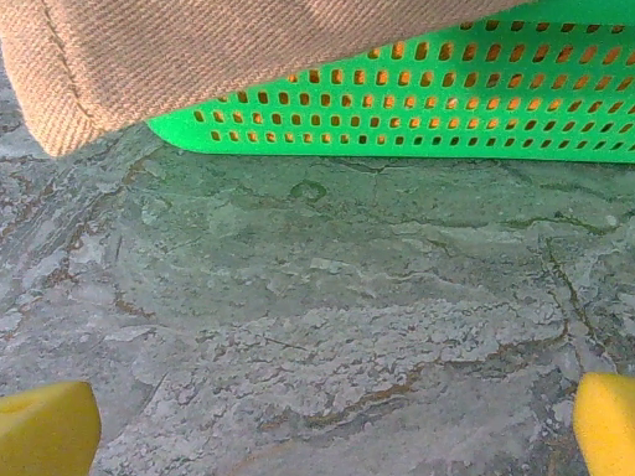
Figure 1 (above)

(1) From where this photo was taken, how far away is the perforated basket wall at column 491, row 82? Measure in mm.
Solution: Roughly 152 millimetres.
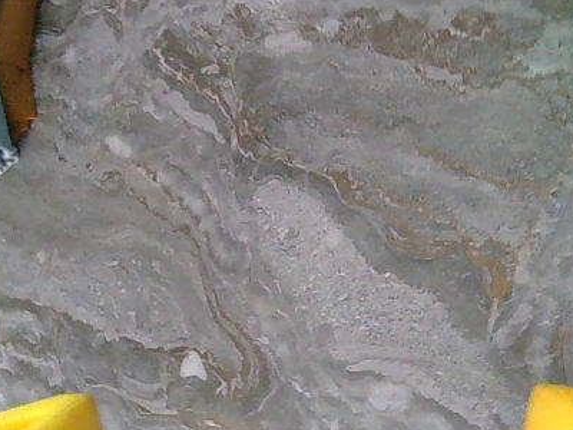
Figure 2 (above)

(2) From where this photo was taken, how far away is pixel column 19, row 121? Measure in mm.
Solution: Roughly 482 millimetres.
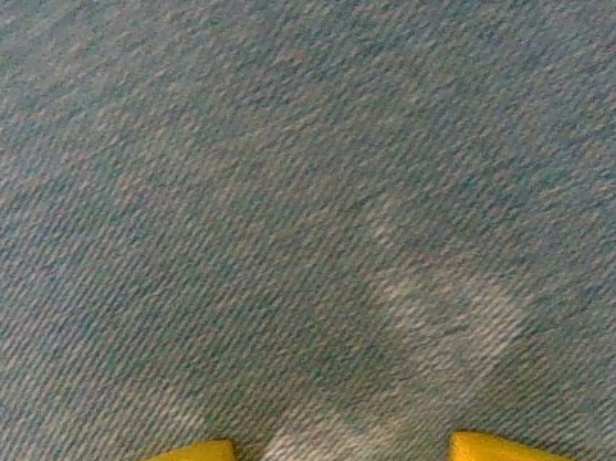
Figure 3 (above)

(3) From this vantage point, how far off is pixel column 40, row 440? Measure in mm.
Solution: Approximately 99 millimetres.
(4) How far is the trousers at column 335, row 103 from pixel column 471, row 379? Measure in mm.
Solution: 47 millimetres
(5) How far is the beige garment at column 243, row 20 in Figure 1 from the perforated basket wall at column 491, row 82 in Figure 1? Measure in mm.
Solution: Close to 89 millimetres.
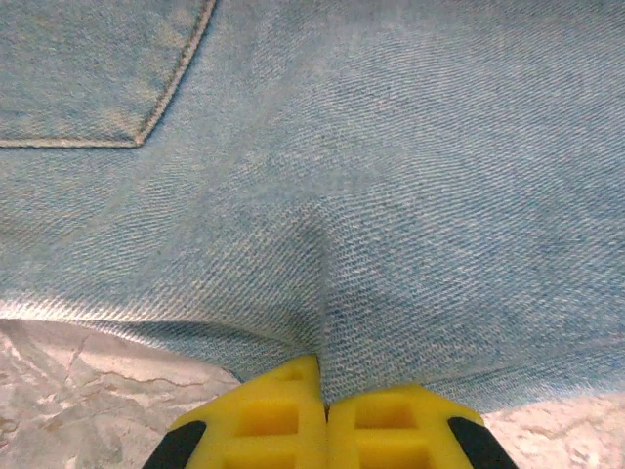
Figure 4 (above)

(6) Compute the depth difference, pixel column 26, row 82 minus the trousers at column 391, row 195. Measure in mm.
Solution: It's 44 millimetres farther away.
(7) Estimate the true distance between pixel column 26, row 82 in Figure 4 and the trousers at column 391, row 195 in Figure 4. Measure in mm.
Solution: Around 134 millimetres, point to point.
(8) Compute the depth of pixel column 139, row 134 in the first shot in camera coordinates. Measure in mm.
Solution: Looks like 219 millimetres.
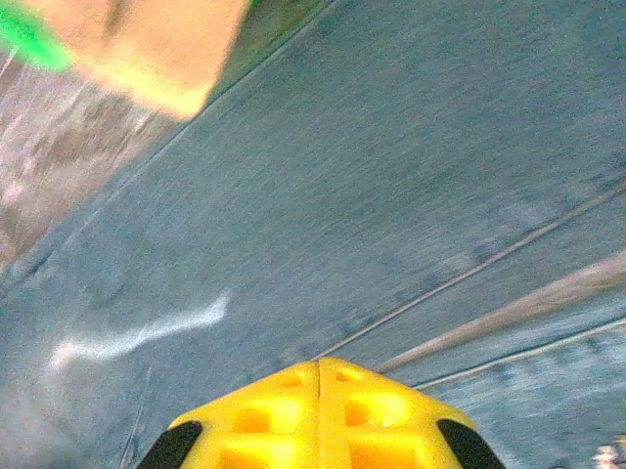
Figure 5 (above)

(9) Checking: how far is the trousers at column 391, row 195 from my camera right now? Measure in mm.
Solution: Its depth is about 201 millimetres.
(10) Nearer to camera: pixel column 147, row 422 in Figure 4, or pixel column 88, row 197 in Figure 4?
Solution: Should be pixel column 88, row 197 in Figure 4.
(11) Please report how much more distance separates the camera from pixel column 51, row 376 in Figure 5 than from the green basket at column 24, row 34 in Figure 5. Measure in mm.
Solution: Just about 170 millimetres.
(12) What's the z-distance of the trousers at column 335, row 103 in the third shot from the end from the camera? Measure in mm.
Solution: Roughly 85 millimetres from the viewpoint.
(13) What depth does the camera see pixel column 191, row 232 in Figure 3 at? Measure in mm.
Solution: The depth is 94 millimetres.
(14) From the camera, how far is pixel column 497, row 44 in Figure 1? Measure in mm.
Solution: Depth: 134 millimetres.
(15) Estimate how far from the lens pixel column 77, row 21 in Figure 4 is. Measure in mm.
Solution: The depth is 132 millimetres.
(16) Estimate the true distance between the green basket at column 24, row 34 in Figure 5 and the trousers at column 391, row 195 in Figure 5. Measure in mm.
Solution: Just about 182 millimetres.
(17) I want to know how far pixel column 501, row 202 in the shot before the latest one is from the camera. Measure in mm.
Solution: I'd say 95 millimetres.
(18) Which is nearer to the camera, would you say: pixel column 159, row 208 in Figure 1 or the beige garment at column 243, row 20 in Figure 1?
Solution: Closer: the beige garment at column 243, row 20 in Figure 1
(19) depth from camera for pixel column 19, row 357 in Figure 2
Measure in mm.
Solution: Depth: 451 millimetres.
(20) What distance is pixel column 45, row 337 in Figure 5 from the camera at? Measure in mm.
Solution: 332 millimetres.
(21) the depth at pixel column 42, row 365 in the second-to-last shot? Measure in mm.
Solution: Roughly 146 millimetres.
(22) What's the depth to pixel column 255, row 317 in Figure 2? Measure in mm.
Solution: Roughly 345 millimetres.
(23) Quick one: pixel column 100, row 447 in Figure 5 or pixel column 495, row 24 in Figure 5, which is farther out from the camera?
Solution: Pixel column 100, row 447 in Figure 5 is deeper.
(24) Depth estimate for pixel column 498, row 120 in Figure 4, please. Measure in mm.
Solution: Roughly 110 millimetres.
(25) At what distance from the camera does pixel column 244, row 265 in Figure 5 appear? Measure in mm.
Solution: I'd estimate 242 millimetres.
